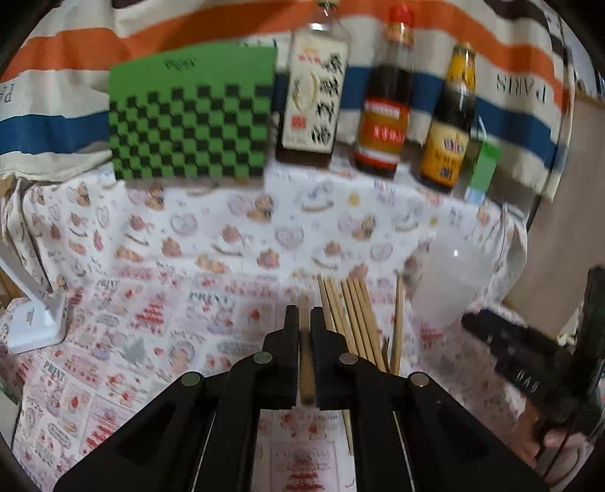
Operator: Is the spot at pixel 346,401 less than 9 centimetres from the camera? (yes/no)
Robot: Yes
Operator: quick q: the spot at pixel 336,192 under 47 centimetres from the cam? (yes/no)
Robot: Yes
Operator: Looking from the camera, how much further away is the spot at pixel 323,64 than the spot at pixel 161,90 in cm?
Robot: 4.6 centimetres
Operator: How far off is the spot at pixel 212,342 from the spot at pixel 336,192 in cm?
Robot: 21.4 centimetres
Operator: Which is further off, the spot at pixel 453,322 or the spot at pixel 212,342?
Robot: The spot at pixel 453,322
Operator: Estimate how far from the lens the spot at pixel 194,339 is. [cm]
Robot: 21.6 centimetres
